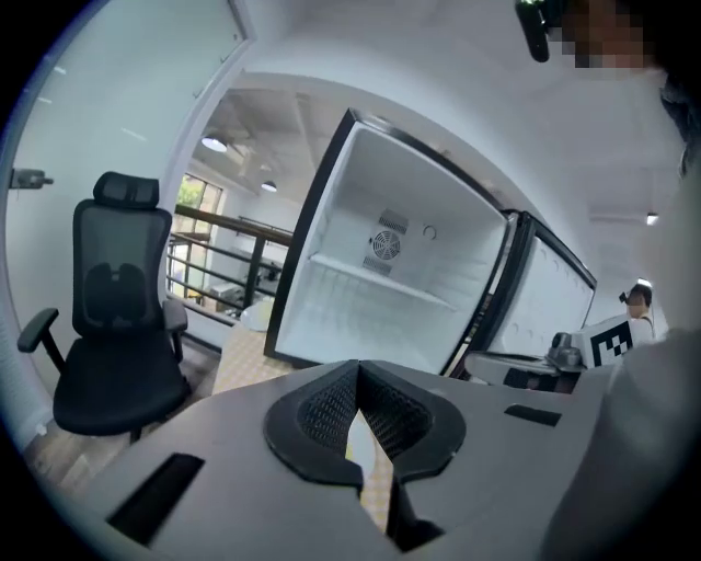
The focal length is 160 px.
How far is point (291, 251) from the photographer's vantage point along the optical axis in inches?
9.49

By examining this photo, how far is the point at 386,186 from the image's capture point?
0.38m

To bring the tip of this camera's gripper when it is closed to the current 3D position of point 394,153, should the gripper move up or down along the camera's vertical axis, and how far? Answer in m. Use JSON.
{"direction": "up", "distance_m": 0.277}

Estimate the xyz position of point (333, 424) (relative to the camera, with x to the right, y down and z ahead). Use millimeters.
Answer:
(-11, 78, 72)

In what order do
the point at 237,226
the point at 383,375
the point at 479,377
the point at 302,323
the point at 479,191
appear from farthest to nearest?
the point at 237,226 > the point at 302,323 > the point at 479,191 > the point at 479,377 > the point at 383,375

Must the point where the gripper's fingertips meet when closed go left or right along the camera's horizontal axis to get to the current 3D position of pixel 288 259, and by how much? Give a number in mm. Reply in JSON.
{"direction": "left", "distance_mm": 108}

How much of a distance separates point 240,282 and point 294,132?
394.5 cm

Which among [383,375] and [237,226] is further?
[237,226]

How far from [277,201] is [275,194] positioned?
0.21 m

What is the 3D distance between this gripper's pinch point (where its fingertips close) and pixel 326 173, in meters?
0.24

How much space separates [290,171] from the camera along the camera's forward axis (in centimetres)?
421.6

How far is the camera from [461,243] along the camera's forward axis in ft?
1.31

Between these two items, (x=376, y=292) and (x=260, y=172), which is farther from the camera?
(x=260, y=172)

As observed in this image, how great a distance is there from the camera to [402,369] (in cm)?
9.3

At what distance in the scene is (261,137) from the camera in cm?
306.9

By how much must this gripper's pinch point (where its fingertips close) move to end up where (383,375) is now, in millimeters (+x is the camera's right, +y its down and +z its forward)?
(9, 2, -23)

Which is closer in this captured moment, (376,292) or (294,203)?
(376,292)

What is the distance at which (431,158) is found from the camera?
9.26 inches

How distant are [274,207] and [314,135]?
7.855 feet

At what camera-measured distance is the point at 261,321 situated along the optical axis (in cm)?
40.5

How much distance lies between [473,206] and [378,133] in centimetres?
24.9

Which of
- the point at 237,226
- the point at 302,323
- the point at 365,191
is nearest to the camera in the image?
the point at 302,323

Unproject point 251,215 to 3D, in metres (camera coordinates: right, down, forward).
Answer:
(-3.155, -1.965, 4.445)

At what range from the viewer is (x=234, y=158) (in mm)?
2915

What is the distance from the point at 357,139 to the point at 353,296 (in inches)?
15.19

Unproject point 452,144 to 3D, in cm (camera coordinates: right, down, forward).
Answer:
(80.7, -110.4, 100.8)

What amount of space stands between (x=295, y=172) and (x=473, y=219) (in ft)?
17.64
